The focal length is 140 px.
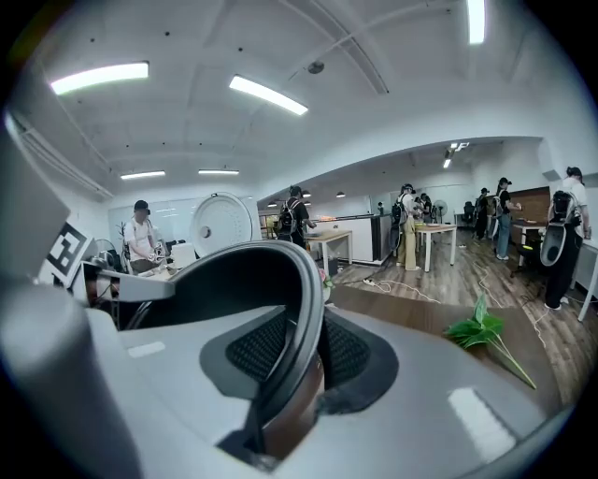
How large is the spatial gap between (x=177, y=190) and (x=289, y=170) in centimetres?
399.3

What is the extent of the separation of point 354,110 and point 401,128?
3.415 ft

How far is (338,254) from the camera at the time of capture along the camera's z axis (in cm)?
311.4

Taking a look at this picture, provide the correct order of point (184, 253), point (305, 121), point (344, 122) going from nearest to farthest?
point (184, 253), point (344, 122), point (305, 121)

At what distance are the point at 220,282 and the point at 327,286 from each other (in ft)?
1.360

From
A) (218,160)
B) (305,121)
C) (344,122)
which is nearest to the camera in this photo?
(344,122)

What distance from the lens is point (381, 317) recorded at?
1.273 ft

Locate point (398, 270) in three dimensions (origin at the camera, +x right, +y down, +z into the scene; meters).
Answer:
(1.707, 0.581, 2.173)

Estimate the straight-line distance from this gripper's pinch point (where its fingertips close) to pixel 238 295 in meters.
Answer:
0.114

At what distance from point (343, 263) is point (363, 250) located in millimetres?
552

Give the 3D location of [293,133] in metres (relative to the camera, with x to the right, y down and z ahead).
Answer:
(-0.225, -2.896, 3.365)

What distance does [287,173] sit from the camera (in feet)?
13.166

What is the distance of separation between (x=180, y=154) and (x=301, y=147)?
3.767 m

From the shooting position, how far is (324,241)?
88.75 inches

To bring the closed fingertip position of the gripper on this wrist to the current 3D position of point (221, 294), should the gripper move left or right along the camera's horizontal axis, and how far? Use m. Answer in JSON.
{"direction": "left", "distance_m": 0.114}

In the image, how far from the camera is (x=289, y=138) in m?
3.579

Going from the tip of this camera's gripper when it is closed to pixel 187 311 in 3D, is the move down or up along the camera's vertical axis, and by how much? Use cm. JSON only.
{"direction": "down", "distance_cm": 5.7}

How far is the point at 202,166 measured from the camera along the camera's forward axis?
4126 millimetres

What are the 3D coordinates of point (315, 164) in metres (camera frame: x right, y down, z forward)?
(0.331, -1.827, 3.239)

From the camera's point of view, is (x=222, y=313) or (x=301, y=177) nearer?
(x=222, y=313)

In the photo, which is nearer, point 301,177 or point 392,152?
point 392,152

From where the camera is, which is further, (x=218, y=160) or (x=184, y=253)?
(x=218, y=160)

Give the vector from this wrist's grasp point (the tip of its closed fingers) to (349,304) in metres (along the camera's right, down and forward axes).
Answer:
(0.190, 0.202, 0.388)

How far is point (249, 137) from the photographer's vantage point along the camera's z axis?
135.95 inches

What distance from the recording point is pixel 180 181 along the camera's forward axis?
385.1cm

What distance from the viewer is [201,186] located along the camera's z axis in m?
4.330

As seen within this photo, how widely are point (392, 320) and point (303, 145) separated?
158.23 inches
